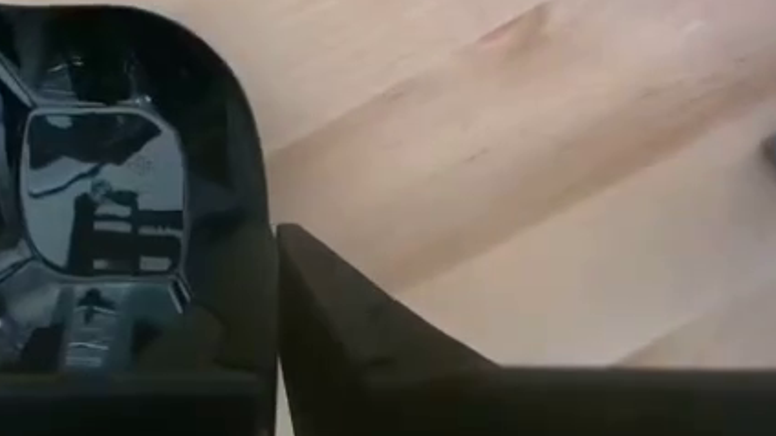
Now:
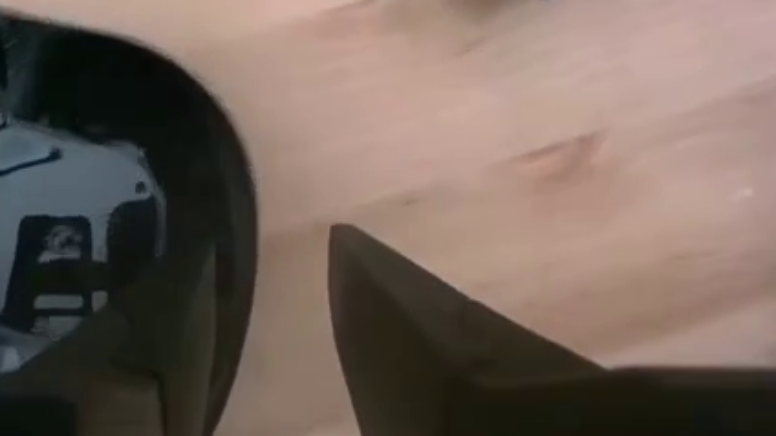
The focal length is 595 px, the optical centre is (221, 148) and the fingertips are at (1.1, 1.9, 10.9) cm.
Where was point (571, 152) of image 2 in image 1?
[525, 25]
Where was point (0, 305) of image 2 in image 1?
[64, 261]
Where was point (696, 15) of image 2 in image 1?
out of view
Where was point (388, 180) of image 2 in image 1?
[372, 82]
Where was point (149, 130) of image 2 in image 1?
[156, 81]
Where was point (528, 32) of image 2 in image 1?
out of view
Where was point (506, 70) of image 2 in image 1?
out of view
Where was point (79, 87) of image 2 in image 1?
[90, 56]
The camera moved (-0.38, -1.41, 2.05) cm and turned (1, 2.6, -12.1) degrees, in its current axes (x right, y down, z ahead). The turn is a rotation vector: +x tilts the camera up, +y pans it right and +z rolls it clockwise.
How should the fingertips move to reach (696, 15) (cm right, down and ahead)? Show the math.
In image 1: out of view, so can't triangulate
Depth by eye ≈ 14.1 cm
Right of the camera ≈ 11.4 cm
Down from the camera ≈ -3.2 cm
Offset = (right, down, depth) - fingertips = (11.4, -3.2, 14.1) - (1.1, 1.9, 10.9) = (10.3, -5.1, 3.2) cm
Is that point where the fingertips would close? no
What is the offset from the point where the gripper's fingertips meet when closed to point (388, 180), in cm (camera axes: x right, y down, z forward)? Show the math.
In image 1: (372, 82)
Lens distortion: small
Without the rotation = (372, 82) rotated by (-1, -2.6, 12.1) degrees = (353, 123)
Disparity in y = 123 - 180 = -57 px
Pixels from centre = 123 - 148 = -25 px
Depth = (focal length · move down - pixels from centre · move ahead) / disparity = (595 · (-1.41) - (-25) · 2.05) / (-57) = (-838.95 - (-51.25)) / (-57) = -787.7 / (-57) = 13.8 cm
Right of the camera = (x - centre x) · depth / focal length = (388 - 221) · 13.8 / 595 = 3.9 cm
Down from the camera = (y - centre y) · depth / focal length = (180 - 148) · 13.8 / 595 = 0.7 cm
Offset = (right, down, depth) - fingertips = (3.9, 0.7, 13.8) - (1.1, 1.9, 10.9) = (2.8, -1.2, 2.9) cm
Is that point where the fingertips would close? no
